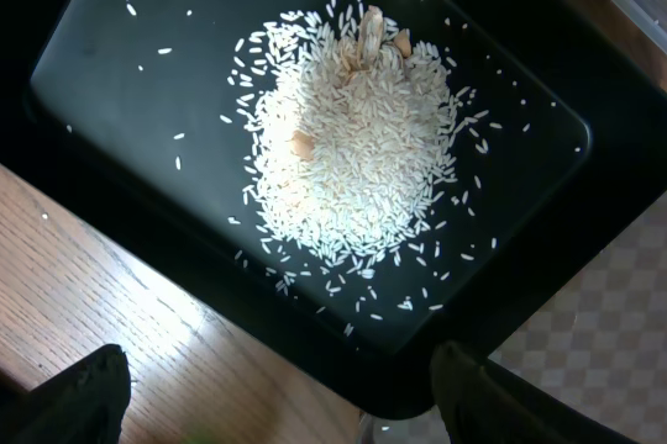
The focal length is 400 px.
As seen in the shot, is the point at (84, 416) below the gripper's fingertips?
Yes.
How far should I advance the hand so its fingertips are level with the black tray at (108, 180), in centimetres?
12.9 cm.
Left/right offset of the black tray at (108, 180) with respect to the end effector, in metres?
Left: 0.089 m.
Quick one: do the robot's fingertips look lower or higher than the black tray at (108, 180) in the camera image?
Lower.
